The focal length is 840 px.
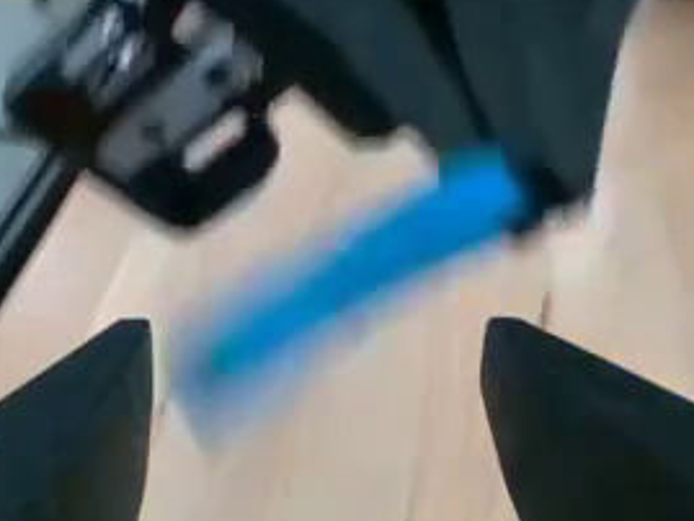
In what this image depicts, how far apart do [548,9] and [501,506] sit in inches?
8.09

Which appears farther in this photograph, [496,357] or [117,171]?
[117,171]

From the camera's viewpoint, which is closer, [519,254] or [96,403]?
[96,403]

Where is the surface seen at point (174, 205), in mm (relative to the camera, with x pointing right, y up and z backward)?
(-39, 12, -184)

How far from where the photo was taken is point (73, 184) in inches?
16.57

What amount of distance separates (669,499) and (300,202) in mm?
328

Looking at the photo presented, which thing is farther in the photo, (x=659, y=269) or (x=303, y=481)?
(x=659, y=269)

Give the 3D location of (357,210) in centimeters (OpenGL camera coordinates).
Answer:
(0.3, 2.3, -38.6)

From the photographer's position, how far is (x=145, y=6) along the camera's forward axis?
171 millimetres

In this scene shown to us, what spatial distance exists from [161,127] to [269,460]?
0.504ft

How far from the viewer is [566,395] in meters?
0.088

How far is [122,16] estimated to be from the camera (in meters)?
0.167

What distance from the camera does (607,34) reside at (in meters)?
0.109

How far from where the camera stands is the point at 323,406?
309mm

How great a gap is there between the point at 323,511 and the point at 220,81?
0.160 metres

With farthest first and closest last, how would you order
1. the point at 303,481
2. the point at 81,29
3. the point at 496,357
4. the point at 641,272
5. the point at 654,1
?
the point at 654,1 > the point at 641,272 > the point at 303,481 > the point at 81,29 > the point at 496,357

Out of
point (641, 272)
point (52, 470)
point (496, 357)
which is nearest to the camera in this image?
point (52, 470)

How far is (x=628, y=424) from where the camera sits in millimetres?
79

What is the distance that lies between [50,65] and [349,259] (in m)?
0.098

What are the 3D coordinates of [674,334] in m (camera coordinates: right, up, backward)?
(0.119, -0.026, -0.325)

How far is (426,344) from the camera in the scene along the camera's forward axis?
1.072ft

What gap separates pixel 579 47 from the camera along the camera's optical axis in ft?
0.349

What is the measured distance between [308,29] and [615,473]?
0.084 metres
